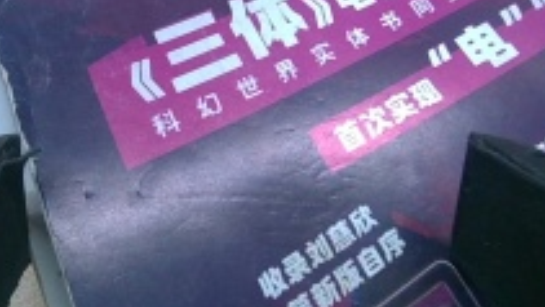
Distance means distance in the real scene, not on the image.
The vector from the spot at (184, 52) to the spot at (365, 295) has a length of 6.1 centimeters.
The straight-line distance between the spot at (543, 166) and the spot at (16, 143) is 8.0 centimeters.
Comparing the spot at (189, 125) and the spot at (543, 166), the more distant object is the spot at (189, 125).
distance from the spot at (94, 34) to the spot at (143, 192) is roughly 3.9 centimeters
